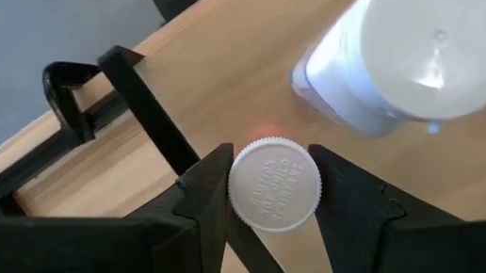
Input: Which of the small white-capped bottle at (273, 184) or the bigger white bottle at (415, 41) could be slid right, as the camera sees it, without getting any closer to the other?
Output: The bigger white bottle
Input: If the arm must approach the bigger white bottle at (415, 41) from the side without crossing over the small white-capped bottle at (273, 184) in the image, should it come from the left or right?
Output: Right
